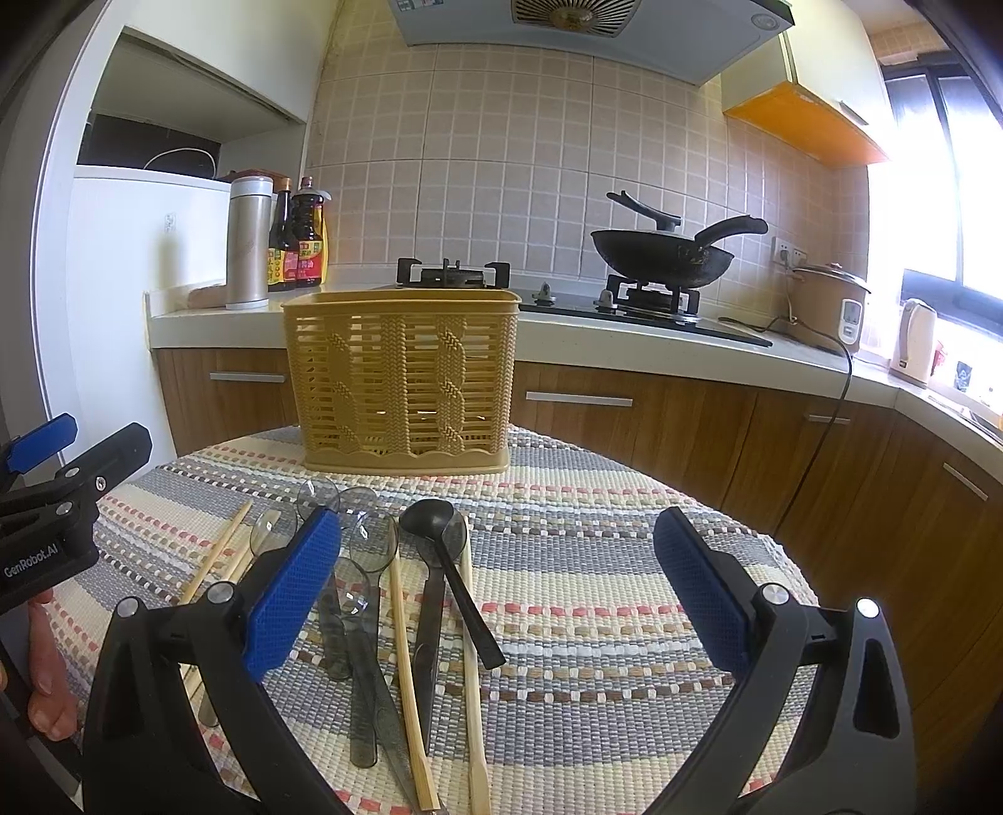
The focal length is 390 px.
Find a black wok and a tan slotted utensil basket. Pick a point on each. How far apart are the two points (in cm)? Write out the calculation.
Black wok: pixel (665, 254), depth ≈ 62.0 cm
Tan slotted utensil basket: pixel (402, 383), depth ≈ 28.5 cm
Gap across the image ≈ 45.7 cm
Depth gap = 62.0 - 28.5 = 33.5 cm
Total distance = sqrt(gap across the image^2 + depth gap^2) = sqrt(45.7^2 + 33.5^2) = 56.7 cm
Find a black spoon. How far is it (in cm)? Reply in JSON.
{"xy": [452, 571], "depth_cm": 20.7}
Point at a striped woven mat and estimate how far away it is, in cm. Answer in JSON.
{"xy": [596, 565], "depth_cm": 23.1}
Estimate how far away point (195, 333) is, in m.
0.44
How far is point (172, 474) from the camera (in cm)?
26.8
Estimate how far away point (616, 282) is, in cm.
75.2
